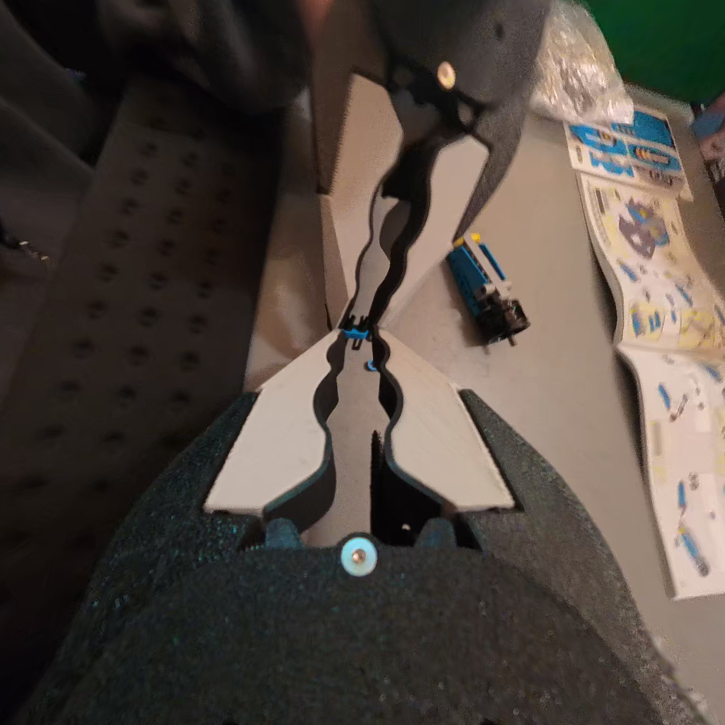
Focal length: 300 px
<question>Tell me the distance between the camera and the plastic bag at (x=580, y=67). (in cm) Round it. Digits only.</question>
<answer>28</answer>
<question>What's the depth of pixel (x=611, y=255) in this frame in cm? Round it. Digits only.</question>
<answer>28</answer>
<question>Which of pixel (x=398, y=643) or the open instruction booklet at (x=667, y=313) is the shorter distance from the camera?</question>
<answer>pixel (x=398, y=643)</answer>
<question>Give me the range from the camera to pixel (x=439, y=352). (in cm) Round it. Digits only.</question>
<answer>22</answer>
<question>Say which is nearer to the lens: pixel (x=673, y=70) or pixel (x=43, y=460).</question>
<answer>pixel (x=43, y=460)</answer>
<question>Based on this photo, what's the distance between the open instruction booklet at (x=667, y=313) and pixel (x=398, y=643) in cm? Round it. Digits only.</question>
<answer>35</answer>
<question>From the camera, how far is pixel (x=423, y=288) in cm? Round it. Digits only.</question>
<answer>23</answer>
